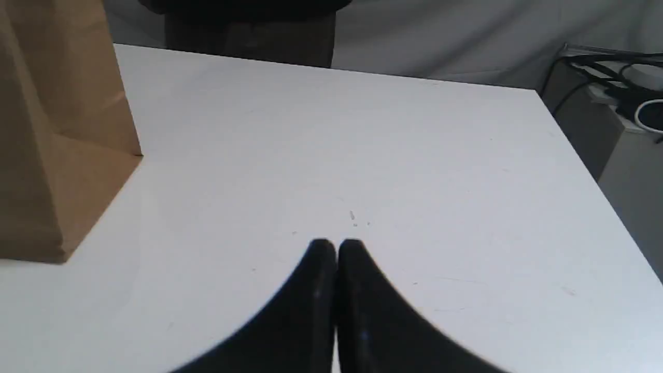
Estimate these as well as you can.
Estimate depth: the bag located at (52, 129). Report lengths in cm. 30.0 centimetres
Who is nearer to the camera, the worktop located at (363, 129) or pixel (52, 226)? Pixel (52, 226)
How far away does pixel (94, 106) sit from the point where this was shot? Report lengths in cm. 32.7 centimetres
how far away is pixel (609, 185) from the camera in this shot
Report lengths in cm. 88.0 centimetres
